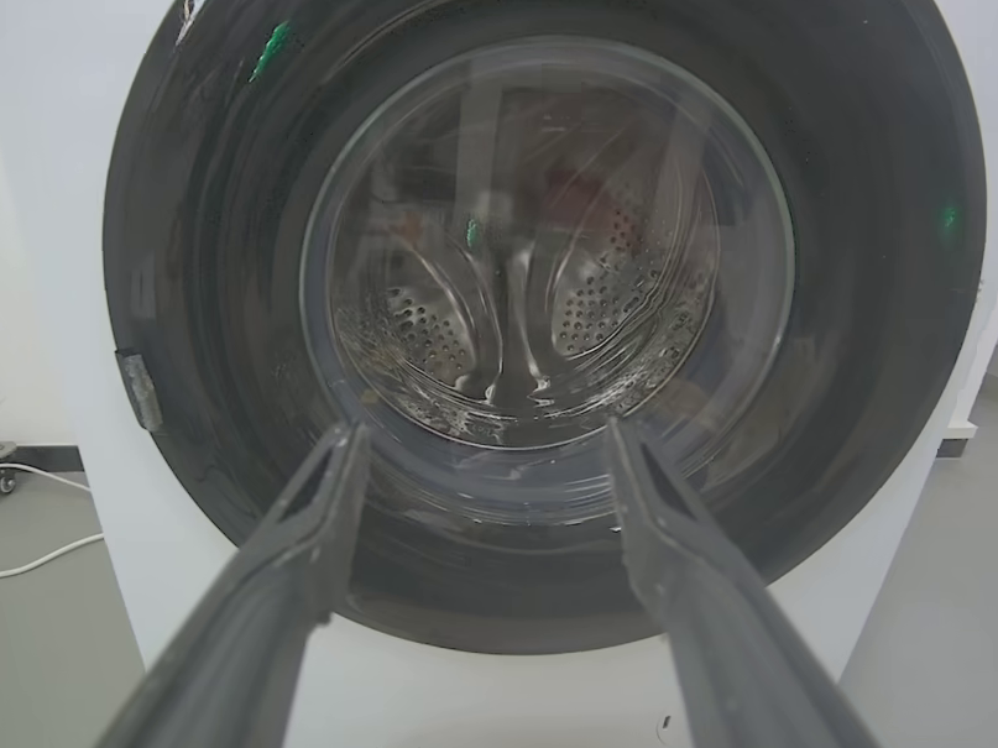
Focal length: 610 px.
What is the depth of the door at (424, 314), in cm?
34.6
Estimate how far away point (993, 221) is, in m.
0.37
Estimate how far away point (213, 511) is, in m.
0.38
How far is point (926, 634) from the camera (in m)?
0.79
